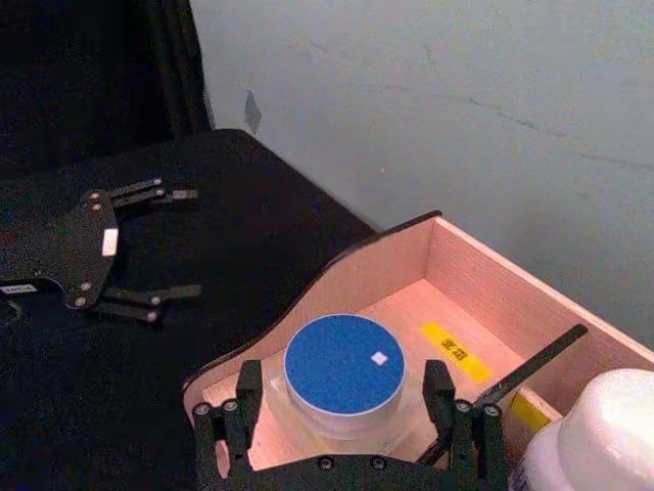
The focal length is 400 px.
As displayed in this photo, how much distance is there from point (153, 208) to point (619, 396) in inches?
11.12

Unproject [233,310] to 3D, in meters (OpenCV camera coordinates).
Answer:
(-0.088, 0.062, 0.388)

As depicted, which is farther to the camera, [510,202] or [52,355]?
[52,355]

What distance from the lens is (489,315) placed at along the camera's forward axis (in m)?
0.252

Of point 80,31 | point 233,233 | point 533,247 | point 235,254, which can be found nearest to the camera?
point 533,247

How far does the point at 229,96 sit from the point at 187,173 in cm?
21.8

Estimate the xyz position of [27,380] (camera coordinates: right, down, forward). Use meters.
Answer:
(-0.246, 0.111, 0.329)

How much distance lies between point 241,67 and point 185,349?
19.28 inches

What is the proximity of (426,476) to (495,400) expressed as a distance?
0.271 ft

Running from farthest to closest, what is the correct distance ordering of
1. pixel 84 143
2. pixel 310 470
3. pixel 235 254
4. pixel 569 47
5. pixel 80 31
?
pixel 84 143
pixel 80 31
pixel 235 254
pixel 569 47
pixel 310 470

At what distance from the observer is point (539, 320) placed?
219 millimetres

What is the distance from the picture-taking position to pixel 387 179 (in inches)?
17.47

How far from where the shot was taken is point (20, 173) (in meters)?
0.727

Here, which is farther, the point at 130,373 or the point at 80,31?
the point at 80,31

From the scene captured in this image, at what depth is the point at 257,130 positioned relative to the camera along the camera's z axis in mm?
696

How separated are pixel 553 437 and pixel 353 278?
0.145 m

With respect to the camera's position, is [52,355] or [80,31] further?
[80,31]

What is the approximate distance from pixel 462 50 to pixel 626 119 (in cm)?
12.7

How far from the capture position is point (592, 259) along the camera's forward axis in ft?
0.918

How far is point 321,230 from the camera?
0.490m

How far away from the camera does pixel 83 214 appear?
0.264 metres

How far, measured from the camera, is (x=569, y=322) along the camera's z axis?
203mm

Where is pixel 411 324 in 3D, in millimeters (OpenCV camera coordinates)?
(57, 52, 264)
